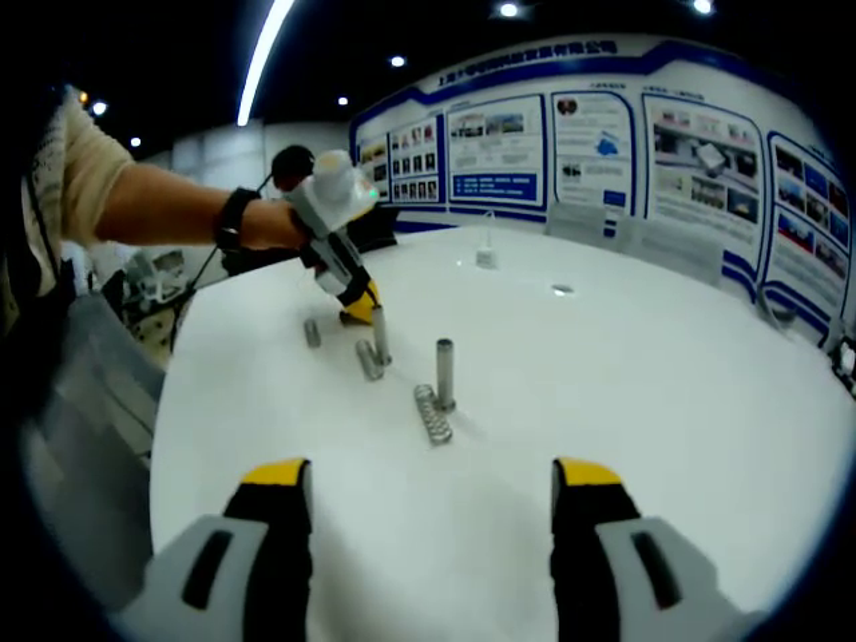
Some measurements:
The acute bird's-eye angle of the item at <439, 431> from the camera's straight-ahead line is 16 deg.
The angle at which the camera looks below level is 26 deg.
